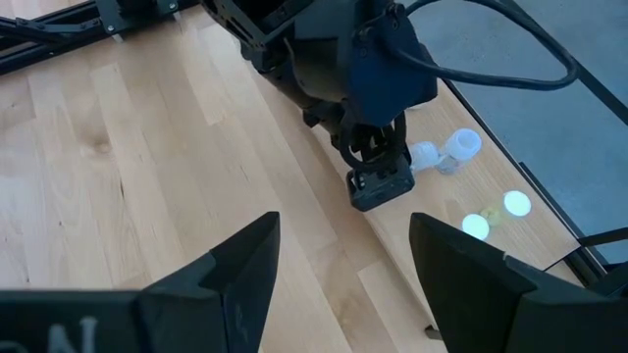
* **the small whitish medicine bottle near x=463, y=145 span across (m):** 0.031
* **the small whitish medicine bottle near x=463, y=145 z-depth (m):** 0.343
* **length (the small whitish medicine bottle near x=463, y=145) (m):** 0.065
